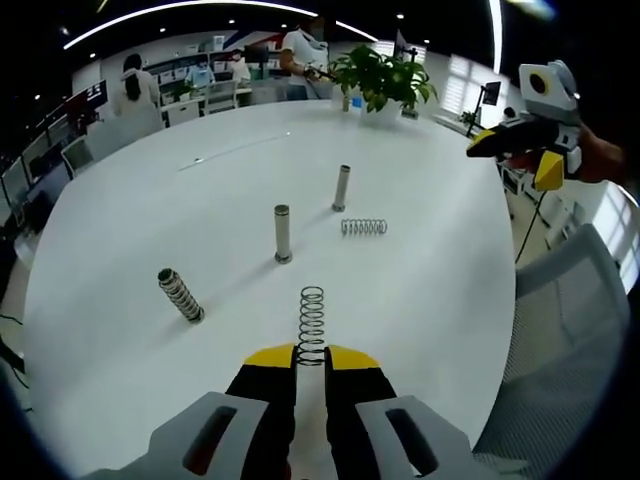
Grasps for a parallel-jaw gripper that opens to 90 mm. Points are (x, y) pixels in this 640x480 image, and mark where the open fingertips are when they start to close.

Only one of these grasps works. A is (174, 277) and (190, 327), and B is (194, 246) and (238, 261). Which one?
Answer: A

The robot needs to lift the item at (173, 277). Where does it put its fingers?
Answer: [[159, 310], [208, 288]]

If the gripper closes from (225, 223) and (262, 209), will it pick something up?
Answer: No

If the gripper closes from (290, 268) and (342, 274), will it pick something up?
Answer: No

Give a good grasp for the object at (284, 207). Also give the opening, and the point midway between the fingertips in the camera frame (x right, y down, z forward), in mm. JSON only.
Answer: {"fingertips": [[259, 233], [307, 240]], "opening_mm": 44, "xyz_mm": [-28, -11, 181]}

